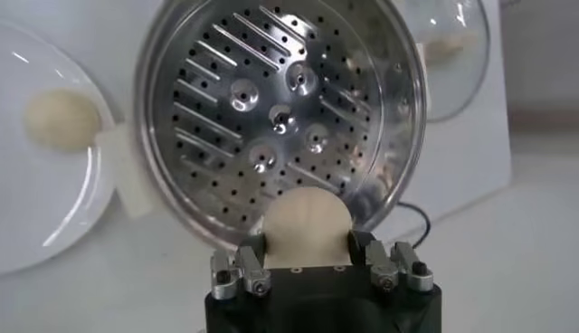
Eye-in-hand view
Q1. Range to the spot at pixel (52, 235) (mm)? Roughly is fine. Digits only.
A1. 413

Q2. What depth does the camera see the spot at pixel (564, 163) at (mm)? Roughly is fine. Digits only.
A2. 711

Q3. Let me know whether the spot at pixel (109, 306) is farther from the camera than 200 millimetres. (Y/N)
A3. Y

Q4. What's the distance from my viewpoint to the spot at pixel (25, 164) (mm)? Roughly is fine. Digits only.
A4. 394

Q5. Could you work out the distance between the spot at pixel (25, 164) and the spot at pixel (564, 163) (mm)? Roughly is fine. Digits only.
A5. 1054

